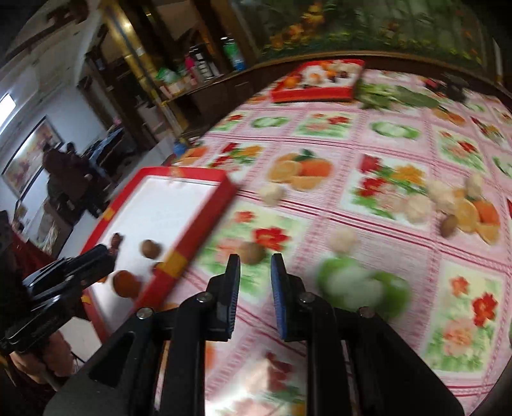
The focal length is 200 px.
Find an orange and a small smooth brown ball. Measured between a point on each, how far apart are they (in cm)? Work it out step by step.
Orange: pixel (283, 171), depth: about 25.2 cm
Small smooth brown ball: pixel (150, 249), depth: about 20.6 cm
Difference across the image: about 18.7 cm
Depth difference = 25.2 - 20.6 = 4.6 cm
Total distance = sqrt(difference across the image^2 + depth difference^2) = sqrt(18.7^2 + 4.6^2) = 19.3 cm
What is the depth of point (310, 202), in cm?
20.3
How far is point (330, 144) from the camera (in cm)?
25.2
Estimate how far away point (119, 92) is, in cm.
237.5
